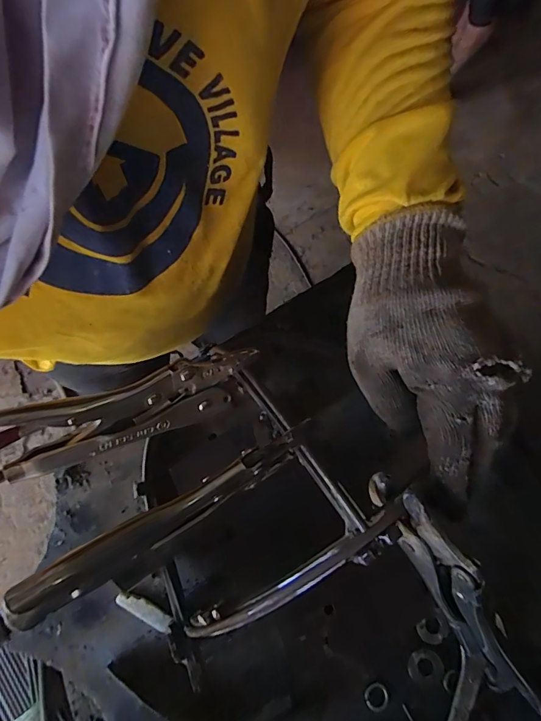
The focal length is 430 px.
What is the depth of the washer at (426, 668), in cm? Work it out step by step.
Opposite edges: (407, 667), (444, 667)
Actual size parallel to the image plane ≈ 3.0 cm
Apparent size = 444 − 407 = 37 px
Distance from the camera = focal length × actual size ÷ apparent size = 430 × 3.0 ÷ 37 = 34.9 cm
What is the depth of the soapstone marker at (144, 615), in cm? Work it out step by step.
Opposite edges: (116, 596), (171, 631)
Actual size parallel to the image plane ≈ 4.9 cm
Apparent size = √((171 − 116)² + (631 − 596)²) = 65 px
Distance from the camera = focal length × actual size ÷ apparent size = 430 × 4.9 ÷ 65 = 32.4 cm
